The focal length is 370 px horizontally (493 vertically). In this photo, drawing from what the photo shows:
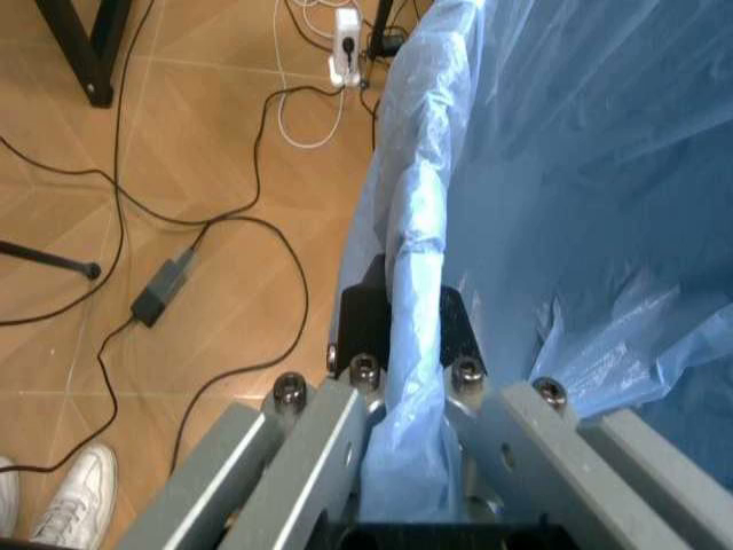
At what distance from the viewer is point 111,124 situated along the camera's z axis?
3.489 ft

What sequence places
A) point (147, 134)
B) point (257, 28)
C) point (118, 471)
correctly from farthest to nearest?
point (257, 28) > point (147, 134) > point (118, 471)

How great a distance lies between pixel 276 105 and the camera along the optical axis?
45.86 inches

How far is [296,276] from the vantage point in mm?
990

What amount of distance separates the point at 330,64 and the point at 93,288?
854 millimetres

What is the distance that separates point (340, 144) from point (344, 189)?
0.123 metres

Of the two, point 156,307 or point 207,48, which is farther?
point 207,48

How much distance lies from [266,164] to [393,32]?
1.988 ft

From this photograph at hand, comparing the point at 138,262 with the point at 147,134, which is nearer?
the point at 138,262

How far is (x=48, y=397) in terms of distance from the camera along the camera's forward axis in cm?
81.6

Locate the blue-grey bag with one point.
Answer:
[573, 173]

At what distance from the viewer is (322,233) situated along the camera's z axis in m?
1.044

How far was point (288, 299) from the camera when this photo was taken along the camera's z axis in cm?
96.9

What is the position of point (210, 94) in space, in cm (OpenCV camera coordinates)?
(-48.2, -41.6, 114.3)

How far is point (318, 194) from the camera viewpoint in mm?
1083

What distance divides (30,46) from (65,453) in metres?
0.938

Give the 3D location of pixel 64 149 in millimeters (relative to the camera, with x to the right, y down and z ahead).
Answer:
(-833, -258, 1017)

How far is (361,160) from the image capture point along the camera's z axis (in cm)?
113.7
